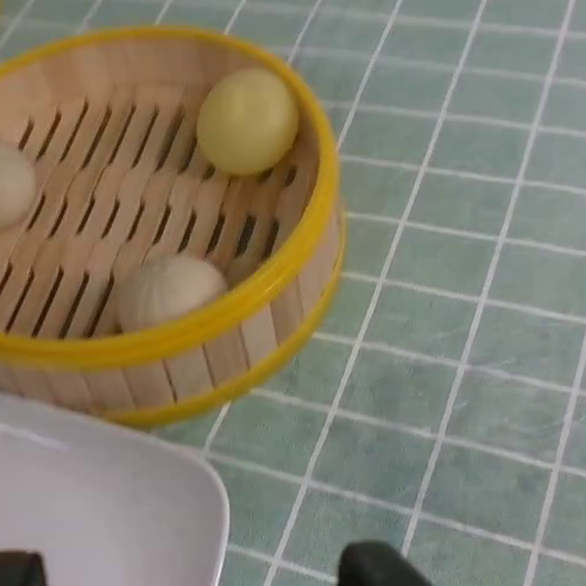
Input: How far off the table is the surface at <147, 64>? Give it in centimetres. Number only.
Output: 4.5
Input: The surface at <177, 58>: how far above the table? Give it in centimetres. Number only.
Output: 4.9
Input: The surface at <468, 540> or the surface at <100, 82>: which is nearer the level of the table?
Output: surface at <468, 540>
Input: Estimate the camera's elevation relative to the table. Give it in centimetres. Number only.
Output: 42.0
